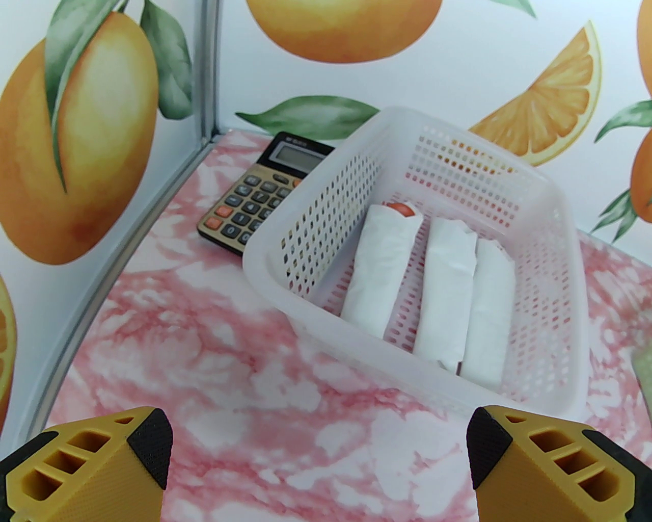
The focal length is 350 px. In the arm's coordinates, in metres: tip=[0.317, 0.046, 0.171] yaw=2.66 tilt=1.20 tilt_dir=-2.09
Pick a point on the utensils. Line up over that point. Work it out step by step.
Utensils: at (399, 207)
Where the gripper would land: (279, 475)
Gap right in the image ≈ 0.123 m
Gap up in the image ≈ 0.264 m
Image right, in the arm's axes = (cos(yaw), sin(yaw)) = (cos(2.66), sin(2.66)) = (-0.886, 0.463)
Image up, in the arm's axes = (-sin(yaw), cos(yaw)) = (-0.463, -0.886)
Move = gap right * image right + gap up * image up = 0.123 * (-0.886, 0.463) + 0.264 * (-0.463, -0.886) = (-0.231, -0.177) m
New position = tip + move = (0.317, 0.046) + (-0.231, -0.177) = (0.086, -0.131) m
Distance to move = sqrt((-0.231)^2 + (-0.177)^2) = 0.291 m
Lined up before the move (within 0.02 m)? 0.291 >= 0.02, so no
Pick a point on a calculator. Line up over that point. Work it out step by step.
Calculator: at (260, 196)
Where the gripper would land: (279, 475)
Gap right in the image ≈ -0.031 m
Gap up in the image ≈ 0.278 m
Image right, in the arm's axes = (cos(yaw), sin(yaw)) = (cos(2.66), sin(2.66)) = (-0.886, 0.463)
Image up, in the arm's axes = (-sin(yaw), cos(yaw)) = (-0.463, -0.886)
Move = gap right * image right + gap up * image up = -0.031 * (-0.886, 0.463) + 0.278 * (-0.463, -0.886) = (-0.101, -0.261) m
New position = tip + move = (0.317, 0.046) + (-0.101, -0.261) = (0.216, -0.215) m
Distance to move = sqrt((-0.101)^2 + (-0.261)^2) = 0.280 m
Lined up before the move (within 0.02 m)? 0.280 >= 0.02, so no
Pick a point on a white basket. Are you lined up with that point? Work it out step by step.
White basket: at (554, 326)
Where the gripper would land: (279, 475)
Gap right in the image ≈ 0.231 m
Gap up in the image ≈ 0.086 m
Image right, in the arm's axes = (cos(yaw), sin(yaw)) = (cos(2.66), sin(2.66)) = (-0.886, 0.463)
Image up, in the arm's axes = (-sin(yaw), cos(yaw)) = (-0.463, -0.886)
Move = gap right * image right + gap up * image up = 0.231 * (-0.886, 0.463) + 0.086 * (-0.463, -0.886) = (-0.244, 0.031) m
New position = tip + move = (0.317, 0.046) + (-0.244, 0.031) = (0.073, 0.077) m
Distance to move = sqrt((-0.244)^2 + 0.031^2) = 0.246 m
Lined up (within 0.02 m)? 0.246 >= 0.02, so no
